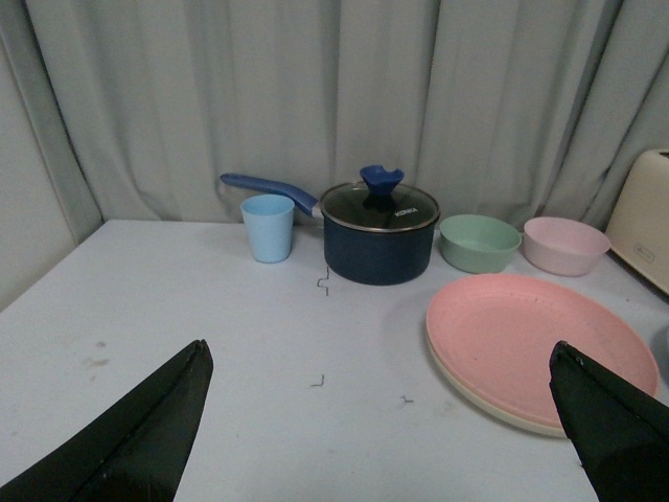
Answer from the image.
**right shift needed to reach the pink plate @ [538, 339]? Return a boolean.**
True

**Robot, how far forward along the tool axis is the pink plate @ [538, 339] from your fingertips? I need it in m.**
0.284 m

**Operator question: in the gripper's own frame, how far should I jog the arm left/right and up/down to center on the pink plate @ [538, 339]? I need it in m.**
Right by 0.224 m; down by 0.247 m

